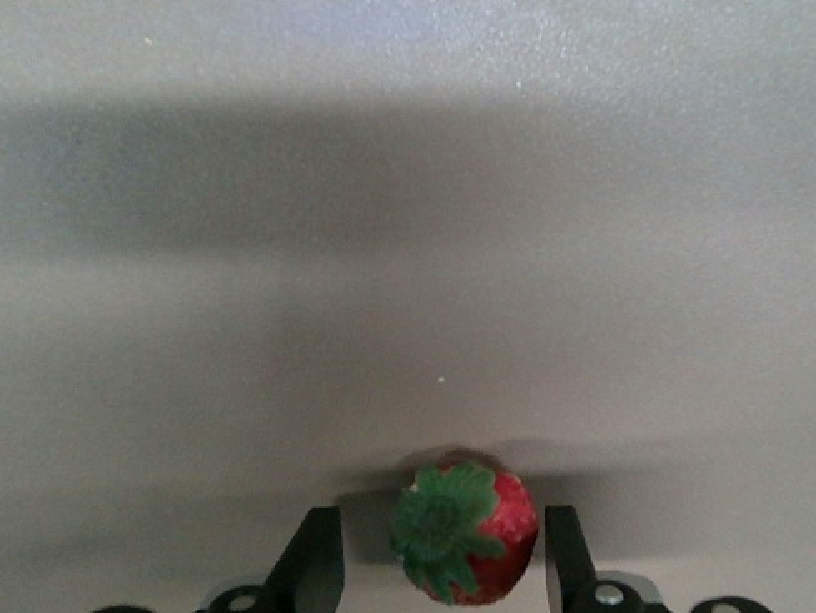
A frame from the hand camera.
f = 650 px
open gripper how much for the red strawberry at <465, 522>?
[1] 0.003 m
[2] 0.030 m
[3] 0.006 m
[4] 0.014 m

2

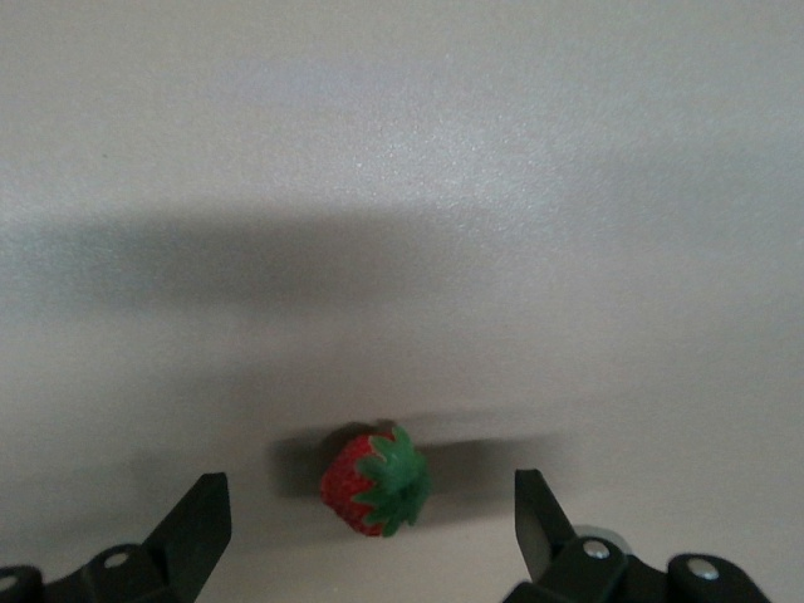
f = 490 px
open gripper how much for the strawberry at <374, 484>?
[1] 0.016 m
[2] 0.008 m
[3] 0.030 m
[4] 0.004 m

3

